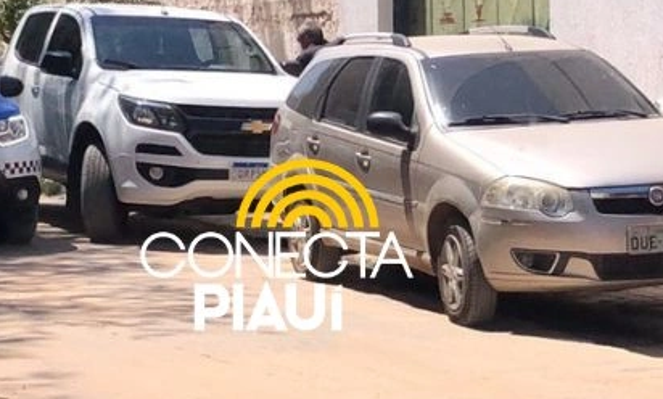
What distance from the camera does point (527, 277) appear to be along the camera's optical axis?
10452 millimetres

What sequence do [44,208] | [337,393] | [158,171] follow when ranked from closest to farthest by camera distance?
[337,393], [158,171], [44,208]

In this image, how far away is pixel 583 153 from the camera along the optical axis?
10675 millimetres

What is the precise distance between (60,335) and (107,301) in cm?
138

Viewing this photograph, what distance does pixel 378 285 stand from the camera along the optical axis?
1284 cm

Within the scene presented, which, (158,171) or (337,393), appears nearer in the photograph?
(337,393)

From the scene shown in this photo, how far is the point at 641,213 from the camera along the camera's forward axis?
34.1 feet

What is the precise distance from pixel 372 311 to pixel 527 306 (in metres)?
1.01

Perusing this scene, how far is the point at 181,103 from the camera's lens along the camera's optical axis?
1448 centimetres

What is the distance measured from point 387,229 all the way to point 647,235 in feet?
6.72

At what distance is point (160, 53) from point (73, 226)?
188cm

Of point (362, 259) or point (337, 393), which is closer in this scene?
point (337, 393)

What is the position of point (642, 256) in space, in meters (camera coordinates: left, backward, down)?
(-1.76, -10.38, 0.32)

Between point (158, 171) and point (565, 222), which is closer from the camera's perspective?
point (565, 222)

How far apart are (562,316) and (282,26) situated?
10.2m

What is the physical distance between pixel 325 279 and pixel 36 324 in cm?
270

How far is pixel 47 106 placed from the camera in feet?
52.9

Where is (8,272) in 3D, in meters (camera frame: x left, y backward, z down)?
(2.33, -13.13, 0.53)

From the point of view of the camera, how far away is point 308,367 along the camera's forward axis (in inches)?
377

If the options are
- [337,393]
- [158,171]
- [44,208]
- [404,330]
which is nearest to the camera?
[337,393]

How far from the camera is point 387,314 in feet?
37.7

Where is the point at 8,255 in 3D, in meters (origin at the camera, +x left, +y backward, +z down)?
(2.51, -14.16, 0.43)

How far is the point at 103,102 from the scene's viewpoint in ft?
48.6
